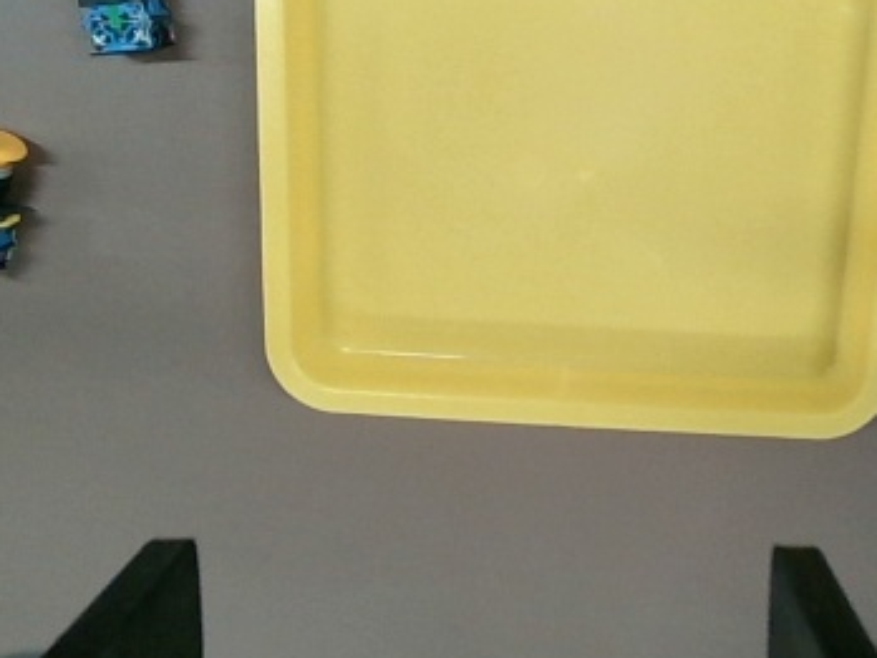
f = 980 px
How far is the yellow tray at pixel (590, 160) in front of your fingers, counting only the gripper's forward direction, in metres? Approximately 0.366 metres
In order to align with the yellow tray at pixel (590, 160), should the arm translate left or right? Right
